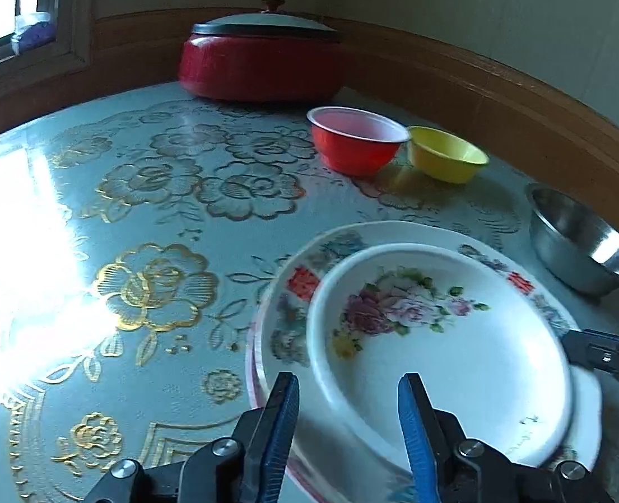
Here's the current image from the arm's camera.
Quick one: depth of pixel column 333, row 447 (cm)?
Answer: 11.3
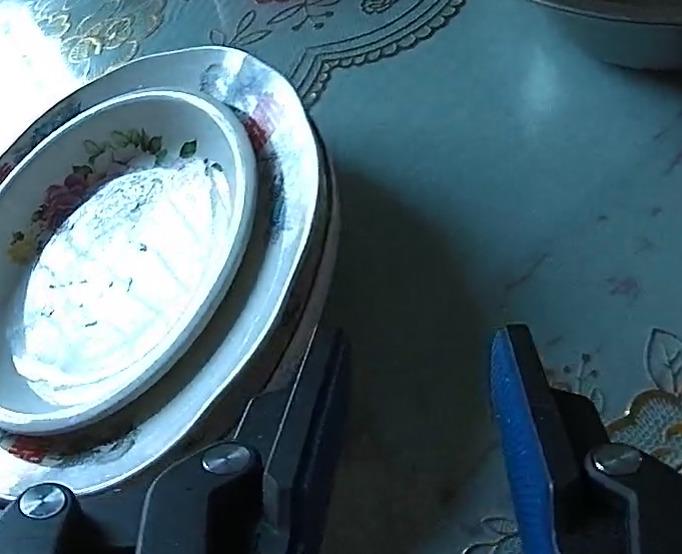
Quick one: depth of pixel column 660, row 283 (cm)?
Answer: 18.0
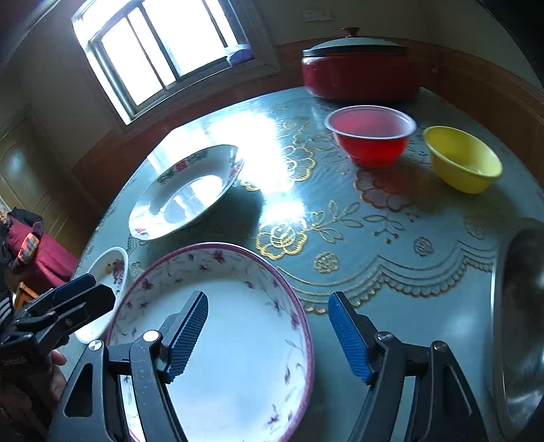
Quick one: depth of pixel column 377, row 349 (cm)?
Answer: 6.6
